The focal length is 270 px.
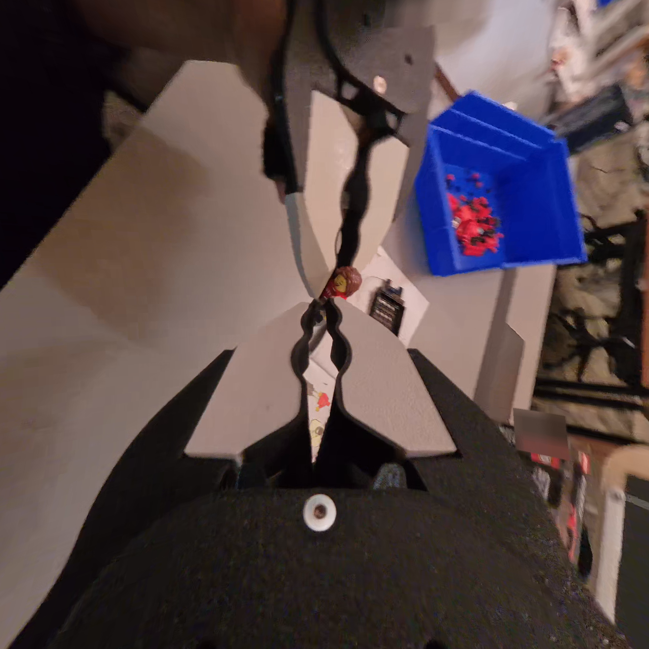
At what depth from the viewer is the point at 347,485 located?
0.08m

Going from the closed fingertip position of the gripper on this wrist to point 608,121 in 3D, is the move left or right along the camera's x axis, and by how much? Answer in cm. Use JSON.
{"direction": "right", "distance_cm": 52.6}

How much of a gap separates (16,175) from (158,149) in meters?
0.10

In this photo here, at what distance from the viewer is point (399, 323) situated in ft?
1.24

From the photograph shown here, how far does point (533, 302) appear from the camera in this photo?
0.60 m

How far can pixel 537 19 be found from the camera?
2.186 feet

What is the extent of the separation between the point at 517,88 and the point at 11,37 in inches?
32.30

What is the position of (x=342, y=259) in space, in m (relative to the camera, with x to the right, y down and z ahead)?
(0.010, -0.037, 0.156)

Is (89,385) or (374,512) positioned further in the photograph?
(89,385)

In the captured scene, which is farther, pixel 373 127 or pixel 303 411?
pixel 373 127

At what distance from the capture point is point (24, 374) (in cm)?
19.4

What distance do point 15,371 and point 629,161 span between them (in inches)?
239.56

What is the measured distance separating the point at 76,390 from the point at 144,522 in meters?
0.22

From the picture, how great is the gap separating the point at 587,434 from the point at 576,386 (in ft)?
1.63

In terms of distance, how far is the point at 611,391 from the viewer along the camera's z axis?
116.4 cm

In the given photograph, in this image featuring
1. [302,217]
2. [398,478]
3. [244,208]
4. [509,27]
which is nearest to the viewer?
[398,478]

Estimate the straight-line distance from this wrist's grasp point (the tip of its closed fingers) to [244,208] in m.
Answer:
0.19

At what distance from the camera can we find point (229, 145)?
0.906ft

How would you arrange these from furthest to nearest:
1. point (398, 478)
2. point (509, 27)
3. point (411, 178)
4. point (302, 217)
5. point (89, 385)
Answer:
point (509, 27), point (89, 385), point (411, 178), point (302, 217), point (398, 478)

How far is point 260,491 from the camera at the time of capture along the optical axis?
5.4 centimetres

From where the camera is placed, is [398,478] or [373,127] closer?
[398,478]

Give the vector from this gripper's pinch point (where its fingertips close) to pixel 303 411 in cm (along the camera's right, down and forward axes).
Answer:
(-0.5, 3.3, -7.0)

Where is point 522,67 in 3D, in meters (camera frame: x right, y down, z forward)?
(0.443, -0.576, 0.610)

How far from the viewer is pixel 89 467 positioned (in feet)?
0.69

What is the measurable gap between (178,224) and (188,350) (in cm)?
11.5

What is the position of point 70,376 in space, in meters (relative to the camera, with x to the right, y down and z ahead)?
(-0.193, 0.039, 0.207)

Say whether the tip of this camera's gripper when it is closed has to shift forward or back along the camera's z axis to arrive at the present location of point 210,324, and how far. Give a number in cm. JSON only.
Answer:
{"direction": "forward", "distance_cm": 11.5}
